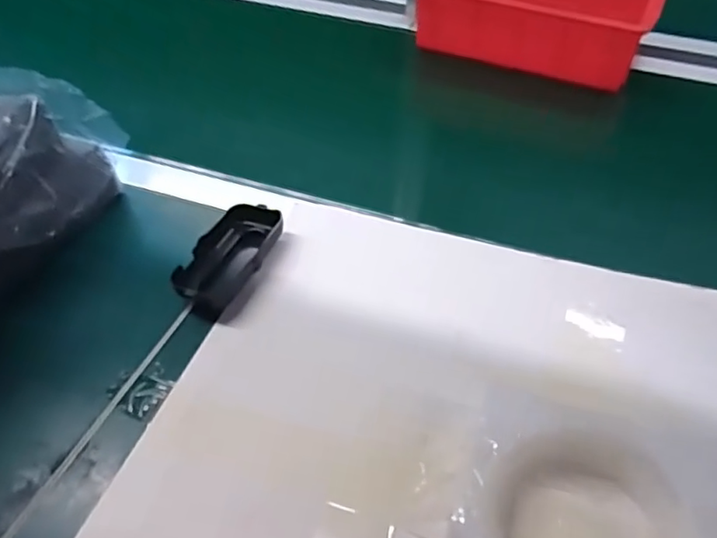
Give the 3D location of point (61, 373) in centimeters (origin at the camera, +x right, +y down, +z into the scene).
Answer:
(-26.8, 9.6, 52.9)

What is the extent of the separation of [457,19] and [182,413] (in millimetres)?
589

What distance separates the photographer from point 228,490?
358 mm

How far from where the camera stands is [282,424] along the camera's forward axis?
0.389 meters

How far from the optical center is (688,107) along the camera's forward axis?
2.452 feet

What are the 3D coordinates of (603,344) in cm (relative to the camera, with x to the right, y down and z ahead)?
(18.8, 5.8, 42.2)

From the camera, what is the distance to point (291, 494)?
356mm

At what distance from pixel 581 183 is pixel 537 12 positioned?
26.4cm

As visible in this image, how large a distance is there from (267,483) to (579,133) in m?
0.683

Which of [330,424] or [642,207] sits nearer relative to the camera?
[330,424]

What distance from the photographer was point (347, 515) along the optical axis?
0.344 m

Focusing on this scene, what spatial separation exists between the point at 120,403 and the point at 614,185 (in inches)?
28.50

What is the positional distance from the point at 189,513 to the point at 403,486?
0.433 feet

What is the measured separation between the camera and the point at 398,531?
0.332 metres

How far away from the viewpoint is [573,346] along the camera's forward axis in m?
0.421

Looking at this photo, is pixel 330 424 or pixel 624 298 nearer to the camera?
pixel 330 424

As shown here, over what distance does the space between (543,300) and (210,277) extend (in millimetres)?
276

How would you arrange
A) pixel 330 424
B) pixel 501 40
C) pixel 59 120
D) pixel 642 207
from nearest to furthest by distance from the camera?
pixel 330 424 → pixel 59 120 → pixel 501 40 → pixel 642 207

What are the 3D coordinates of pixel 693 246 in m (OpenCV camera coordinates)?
(0.477, -0.032, 0.787)

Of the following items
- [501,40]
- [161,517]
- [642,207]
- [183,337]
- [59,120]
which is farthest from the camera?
[642,207]

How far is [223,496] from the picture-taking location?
1.166 feet

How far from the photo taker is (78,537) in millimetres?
340

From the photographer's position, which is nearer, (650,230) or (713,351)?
(713,351)
